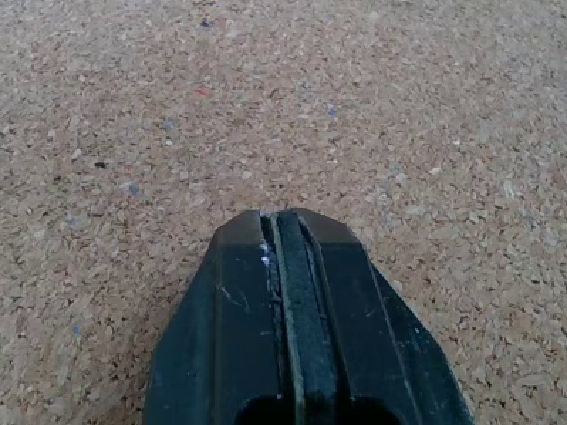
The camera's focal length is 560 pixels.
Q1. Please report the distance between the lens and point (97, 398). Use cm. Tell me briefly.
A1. Along the camera's viewing axis, point (97, 398) is 9 cm out.

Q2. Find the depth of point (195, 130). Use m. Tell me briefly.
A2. The estimated depth of point (195, 130) from the camera is 0.12 m.

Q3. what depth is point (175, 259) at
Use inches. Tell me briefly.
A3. Point (175, 259) is at a depth of 4 in.

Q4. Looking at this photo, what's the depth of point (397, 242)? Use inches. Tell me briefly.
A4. The camera sees point (397, 242) at a depth of 5 in.

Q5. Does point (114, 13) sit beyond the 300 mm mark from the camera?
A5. No

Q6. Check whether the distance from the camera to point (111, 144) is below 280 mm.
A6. Yes

